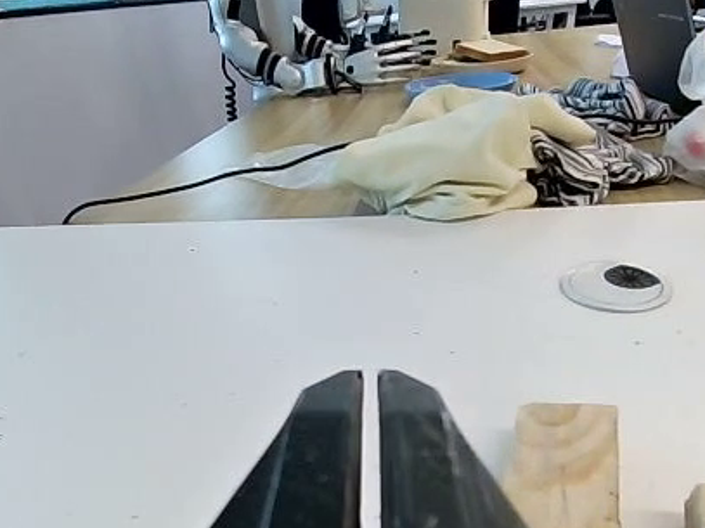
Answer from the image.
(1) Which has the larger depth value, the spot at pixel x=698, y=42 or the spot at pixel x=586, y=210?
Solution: spot at pixel x=698, y=42
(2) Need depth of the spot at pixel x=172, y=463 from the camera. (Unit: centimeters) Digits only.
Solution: 21.9
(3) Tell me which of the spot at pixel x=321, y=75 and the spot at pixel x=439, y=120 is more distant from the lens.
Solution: spot at pixel x=321, y=75
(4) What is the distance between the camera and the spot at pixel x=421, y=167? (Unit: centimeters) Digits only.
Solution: 42.6
